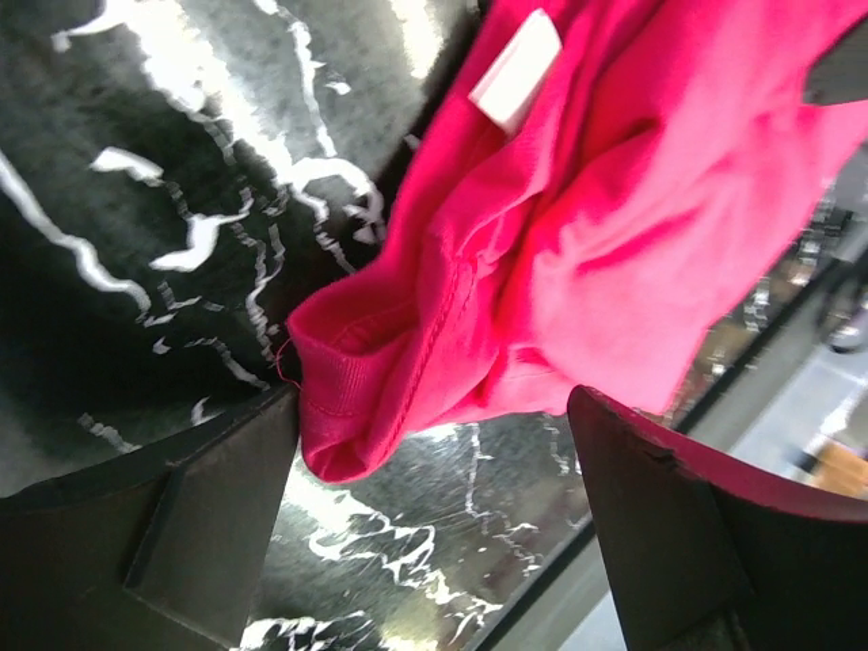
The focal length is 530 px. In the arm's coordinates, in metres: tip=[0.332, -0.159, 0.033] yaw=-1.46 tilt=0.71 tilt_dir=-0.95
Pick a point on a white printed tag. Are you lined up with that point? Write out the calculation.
White printed tag: at (505, 94)
Where the gripper would land, going straight down: (429, 399)
Error right in the picture ~ 0.030 m
Error up in the picture ~ 0.077 m
Picture right, in the arm's axes = (cos(yaw), sin(yaw)) = (cos(-1.46), sin(-1.46)) = (0.111, -0.994)
Picture up, in the arm's axes = (-sin(yaw), cos(yaw)) = (0.994, 0.111)
Move = error right * picture right + error up * picture up = 0.030 * (0.111, -0.994) + 0.077 * (0.994, 0.111) = (0.080, -0.021) m
Target = tip + move = (0.332, -0.159) + (0.080, -0.021) = (0.412, -0.180) m
Distance to move = sqrt(0.080**2 + (-0.021)**2) = 0.083 m
Lined up (within 0.02 m)? 0.083 >= 0.02, so no
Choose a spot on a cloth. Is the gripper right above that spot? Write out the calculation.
Cloth: at (559, 257)
Where the gripper would land, going straight down: (429, 399)
Error right in the picture ~ 0.047 m
Error up in the picture ~ 0.032 m
Picture right, in the arm's axes = (cos(yaw), sin(yaw)) = (cos(-1.46), sin(-1.46)) = (0.111, -0.994)
Picture up, in the arm's axes = (-sin(yaw), cos(yaw)) = (0.994, 0.111)
Move = error right * picture right + error up * picture up = 0.047 * (0.111, -0.994) + 0.032 * (0.994, 0.111) = (0.037, -0.043) m
Target = tip + move = (0.332, -0.159) + (0.037, -0.043) = (0.369, -0.202) m
Distance to move = sqrt(0.037**2 + (-0.043)**2) = 0.057 m
Lined up (within 0.02 m)? 0.057 >= 0.02, so no
